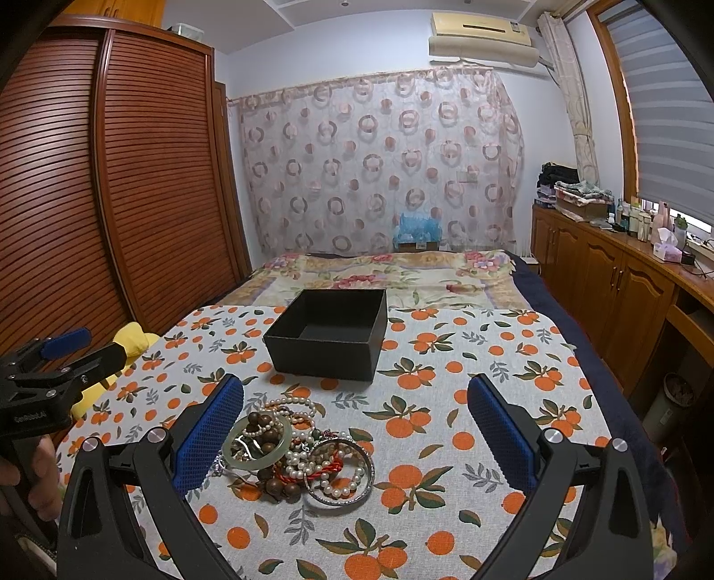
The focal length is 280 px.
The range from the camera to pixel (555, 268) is 156.9cm.
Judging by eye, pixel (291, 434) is 21.7cm from the camera.
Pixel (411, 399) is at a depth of 27.6cm.
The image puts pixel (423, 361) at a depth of 32.8cm.
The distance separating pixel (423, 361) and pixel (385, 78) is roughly 220.6cm.
